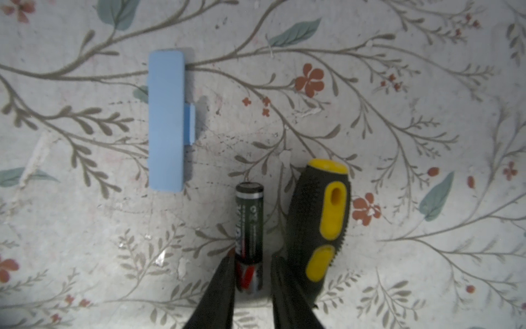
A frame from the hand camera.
How far forward of the tool tip is the blue battery cover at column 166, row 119, along the tool axis? Reply in plain English. About 0.7 inches, forward only.
Give me the side offset to the black-and-yellow screwdriver, measured from the fingertips. Reply in plain English. For the black-and-yellow screwdriver: 1.1 inches right.
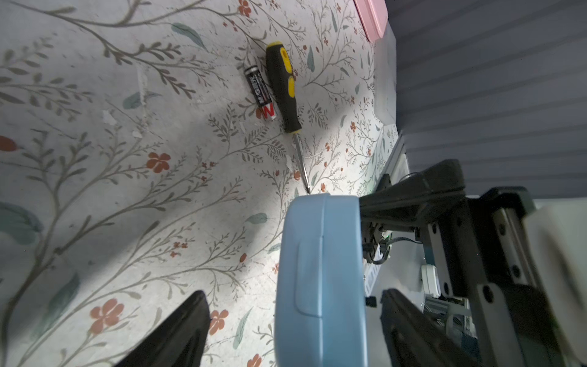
Give me the side offset to the alarm, measured from the fingertips. Reply in plain English. For the alarm: 0.4 inches right.
